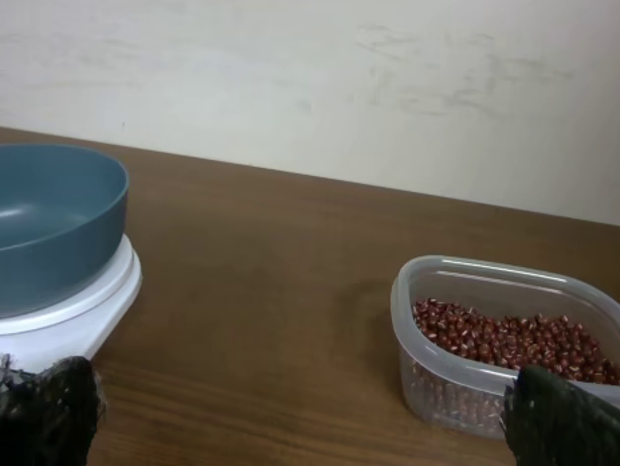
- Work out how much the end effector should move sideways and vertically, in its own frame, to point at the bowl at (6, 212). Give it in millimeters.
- You'd move 252 millimeters to the left and 69 millimeters down.
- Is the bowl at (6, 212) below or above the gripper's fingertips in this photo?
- The bowl at (6, 212) appears above the gripper's fingertips in the photo.
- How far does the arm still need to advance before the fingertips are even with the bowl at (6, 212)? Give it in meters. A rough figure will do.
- Approx. 0.26 meters.
